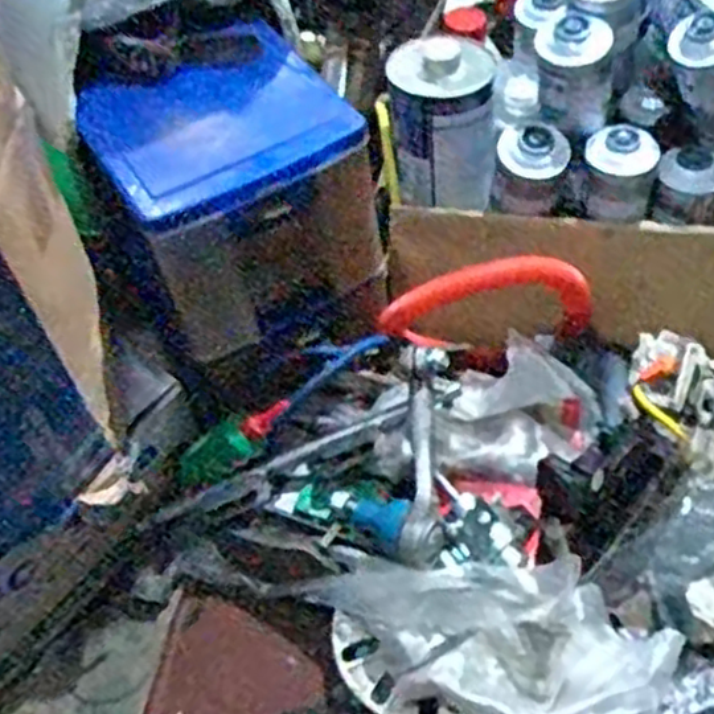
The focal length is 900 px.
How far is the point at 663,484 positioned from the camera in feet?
2.394

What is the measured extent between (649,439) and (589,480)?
6.2 centimetres

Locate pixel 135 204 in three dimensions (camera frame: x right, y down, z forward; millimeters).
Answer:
(-150, -105, 620)

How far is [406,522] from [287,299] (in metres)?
0.204

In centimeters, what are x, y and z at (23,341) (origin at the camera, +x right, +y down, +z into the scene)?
(-20.7, -1.1, 57.9)

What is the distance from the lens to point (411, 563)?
69.0 cm

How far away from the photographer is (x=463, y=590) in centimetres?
66.3

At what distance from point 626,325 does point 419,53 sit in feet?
1.019

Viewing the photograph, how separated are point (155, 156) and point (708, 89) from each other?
45.2cm

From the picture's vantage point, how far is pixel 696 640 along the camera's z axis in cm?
69.2

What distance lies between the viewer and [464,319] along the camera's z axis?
83.9 cm

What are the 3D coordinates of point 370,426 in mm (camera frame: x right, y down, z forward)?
(13, 56, 751)

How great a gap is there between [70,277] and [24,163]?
0.291 feet

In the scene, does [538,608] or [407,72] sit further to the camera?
[407,72]

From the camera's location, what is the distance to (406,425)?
0.749 m

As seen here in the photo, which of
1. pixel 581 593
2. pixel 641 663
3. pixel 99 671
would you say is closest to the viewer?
pixel 641 663

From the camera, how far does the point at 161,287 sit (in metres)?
0.651

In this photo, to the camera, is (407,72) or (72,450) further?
(407,72)

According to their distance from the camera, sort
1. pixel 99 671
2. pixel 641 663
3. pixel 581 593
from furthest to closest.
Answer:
pixel 99 671
pixel 581 593
pixel 641 663

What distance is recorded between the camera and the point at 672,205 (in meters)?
0.773

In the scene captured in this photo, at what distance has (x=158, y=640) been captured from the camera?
0.782 metres

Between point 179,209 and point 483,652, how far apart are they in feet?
1.257

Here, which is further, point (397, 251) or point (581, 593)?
point (397, 251)
